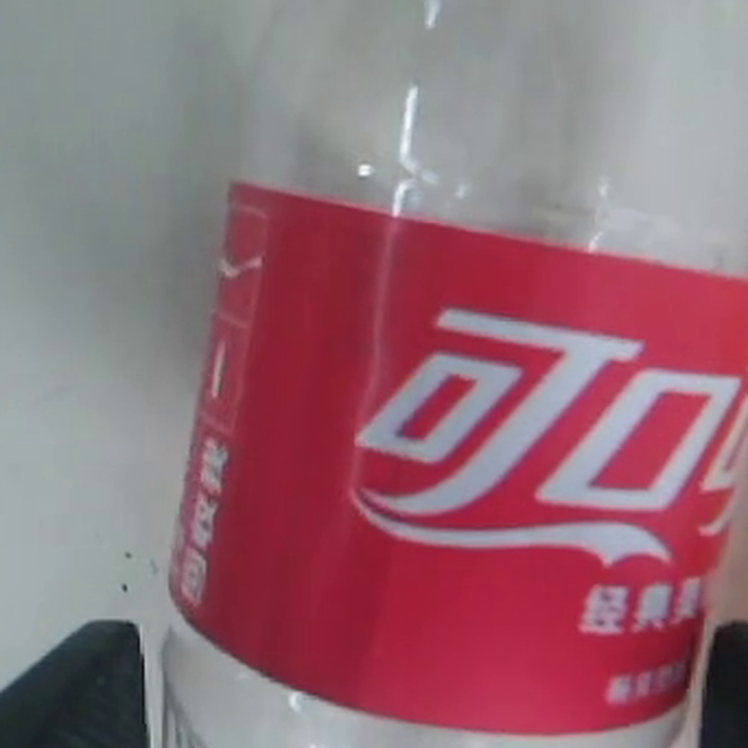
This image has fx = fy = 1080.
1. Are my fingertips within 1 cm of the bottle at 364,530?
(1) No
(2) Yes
1
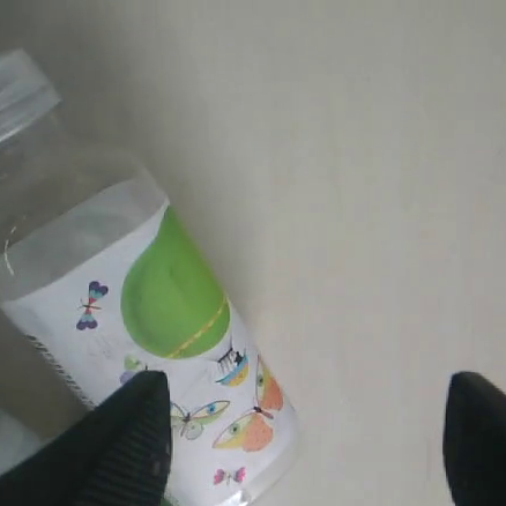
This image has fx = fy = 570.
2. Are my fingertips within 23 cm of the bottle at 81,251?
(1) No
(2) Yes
2
